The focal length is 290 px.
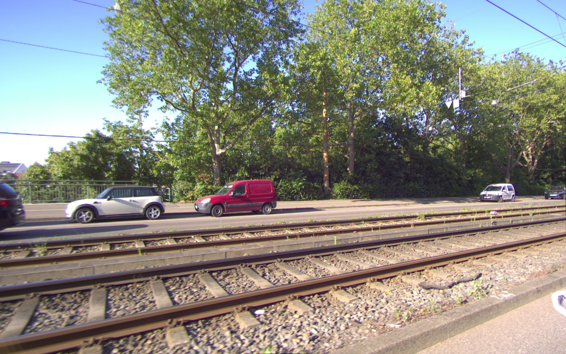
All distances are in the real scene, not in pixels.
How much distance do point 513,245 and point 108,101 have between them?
19.3 metres

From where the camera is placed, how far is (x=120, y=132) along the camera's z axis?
22577 millimetres

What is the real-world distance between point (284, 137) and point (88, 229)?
21428 mm

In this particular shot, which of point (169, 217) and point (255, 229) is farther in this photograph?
point (169, 217)

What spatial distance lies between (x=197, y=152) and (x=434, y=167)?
81.5 feet

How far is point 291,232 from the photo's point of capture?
27.0ft

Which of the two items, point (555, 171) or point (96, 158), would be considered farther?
point (555, 171)

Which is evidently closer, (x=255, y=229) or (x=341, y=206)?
(x=255, y=229)

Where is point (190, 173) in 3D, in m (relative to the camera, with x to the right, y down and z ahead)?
(-7.28, -0.46, 22.39)

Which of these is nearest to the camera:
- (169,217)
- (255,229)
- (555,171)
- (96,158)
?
(255,229)

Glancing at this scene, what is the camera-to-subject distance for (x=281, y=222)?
396 inches

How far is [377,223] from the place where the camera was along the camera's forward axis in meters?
10.2

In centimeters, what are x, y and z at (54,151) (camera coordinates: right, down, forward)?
(-1357, -155, 1709)

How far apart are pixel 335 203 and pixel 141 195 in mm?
12690

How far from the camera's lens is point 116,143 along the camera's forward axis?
22.4 m

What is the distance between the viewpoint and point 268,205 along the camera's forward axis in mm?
15388

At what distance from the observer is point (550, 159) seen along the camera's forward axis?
1952 inches

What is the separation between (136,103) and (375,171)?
20.8m

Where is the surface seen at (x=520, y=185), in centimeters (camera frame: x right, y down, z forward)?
(3621, 96, 4472)

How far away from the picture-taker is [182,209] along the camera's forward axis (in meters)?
15.1

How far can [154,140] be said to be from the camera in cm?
1838

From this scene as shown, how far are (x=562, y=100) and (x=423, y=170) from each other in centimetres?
2633

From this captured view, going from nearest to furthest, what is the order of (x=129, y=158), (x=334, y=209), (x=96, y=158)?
1. (x=334, y=209)
2. (x=96, y=158)
3. (x=129, y=158)
